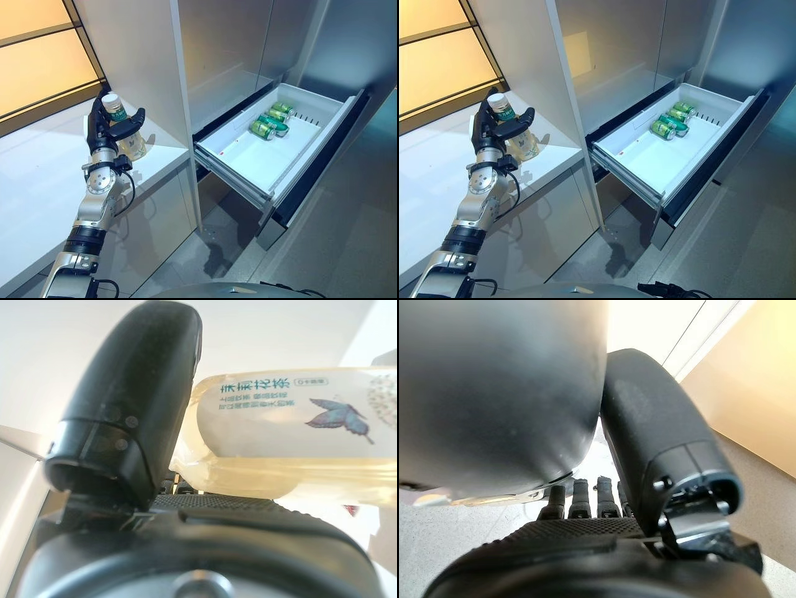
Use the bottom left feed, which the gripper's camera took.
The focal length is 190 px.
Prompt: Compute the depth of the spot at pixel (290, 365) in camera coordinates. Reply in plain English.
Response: Around 234 millimetres.

